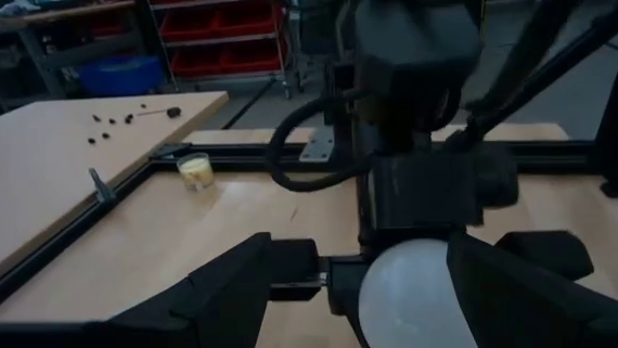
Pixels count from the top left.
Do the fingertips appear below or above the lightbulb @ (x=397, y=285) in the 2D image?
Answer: Above
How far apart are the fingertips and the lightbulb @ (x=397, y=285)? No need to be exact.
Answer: Roughly 2 inches
